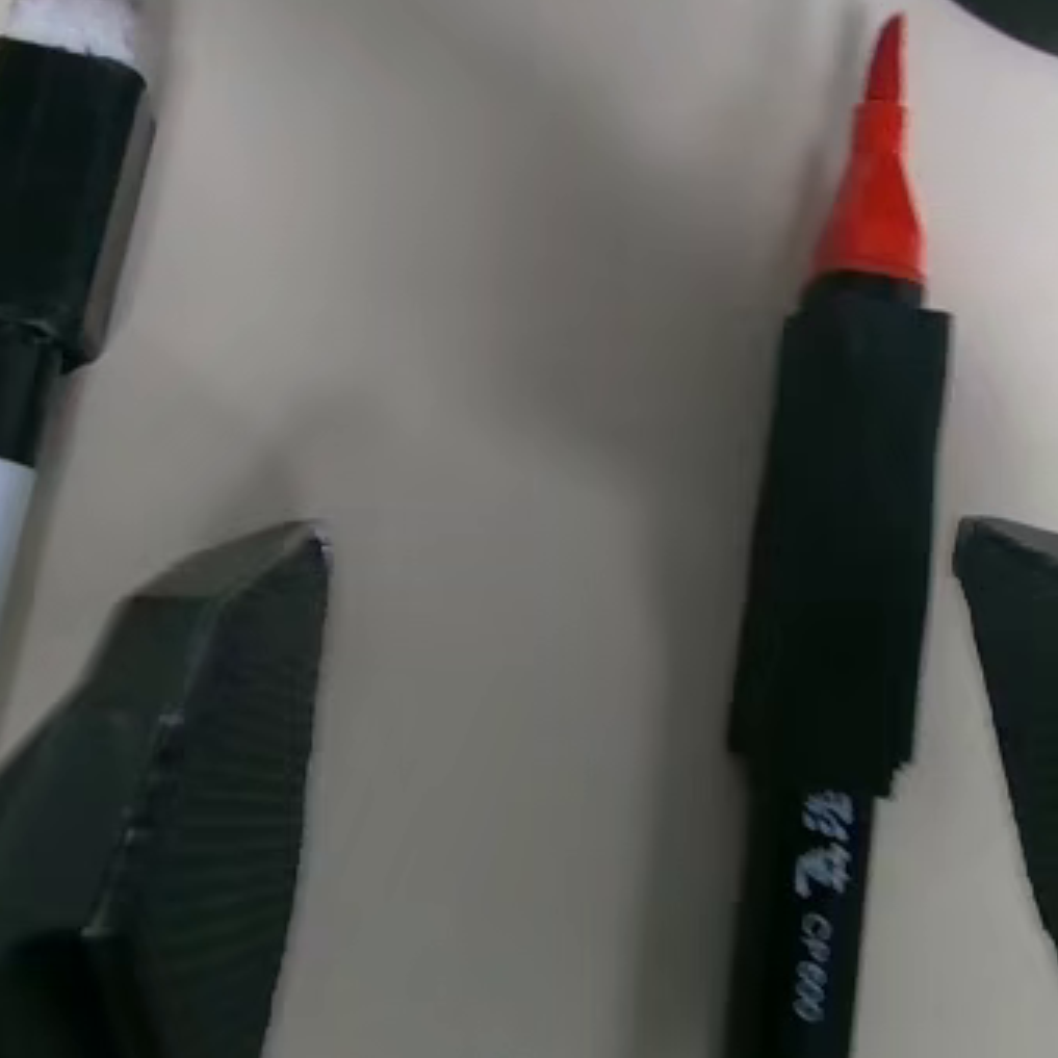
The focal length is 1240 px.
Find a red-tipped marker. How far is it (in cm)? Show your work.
Pixel: (837, 519)
Edge pixels: (744, 601), (924, 621)
Apparent size = √((924 − 744)² + (621 − 601)²) = 181 px
Physical size ≈ 1.6 cm
Depth = focal length × physical size ÷ apparent size = 1240 × 1.6 ÷ 181 = 11.0 cm
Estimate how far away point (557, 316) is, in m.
0.12
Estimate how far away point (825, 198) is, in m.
0.12
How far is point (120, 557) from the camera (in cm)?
10.5
